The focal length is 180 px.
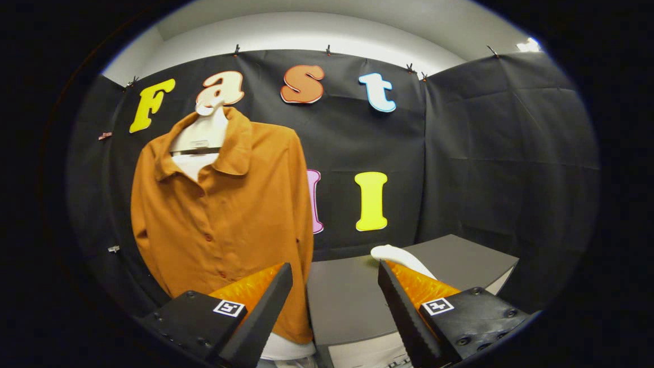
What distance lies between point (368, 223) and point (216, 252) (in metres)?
0.742

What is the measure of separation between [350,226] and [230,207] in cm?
65.8

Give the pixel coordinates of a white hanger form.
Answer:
[204,132]

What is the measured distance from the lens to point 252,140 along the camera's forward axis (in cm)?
32.4

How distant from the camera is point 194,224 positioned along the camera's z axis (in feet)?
0.901

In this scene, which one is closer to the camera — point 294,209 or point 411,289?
point 411,289

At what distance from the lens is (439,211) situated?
93.8cm

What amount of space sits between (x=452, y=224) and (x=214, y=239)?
1088 mm

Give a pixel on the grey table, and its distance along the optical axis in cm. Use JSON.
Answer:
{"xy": [354, 298], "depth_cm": 29.4}

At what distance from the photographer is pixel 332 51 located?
31.72 inches

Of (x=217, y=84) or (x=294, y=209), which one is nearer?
(x=294, y=209)

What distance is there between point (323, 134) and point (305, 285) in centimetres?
69.4

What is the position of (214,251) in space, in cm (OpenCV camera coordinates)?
(-21.4, 14.4, 28.0)

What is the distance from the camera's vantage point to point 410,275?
10.4cm

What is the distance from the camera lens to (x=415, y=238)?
100.8 cm

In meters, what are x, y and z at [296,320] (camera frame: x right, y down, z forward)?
(-0.067, 0.320, 0.273)

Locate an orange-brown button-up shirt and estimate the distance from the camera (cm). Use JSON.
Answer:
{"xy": [224, 208], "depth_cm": 29.6}

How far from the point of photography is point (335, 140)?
32.62 inches

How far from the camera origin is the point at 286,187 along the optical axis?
33.6 centimetres

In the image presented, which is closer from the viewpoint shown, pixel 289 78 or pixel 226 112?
pixel 226 112
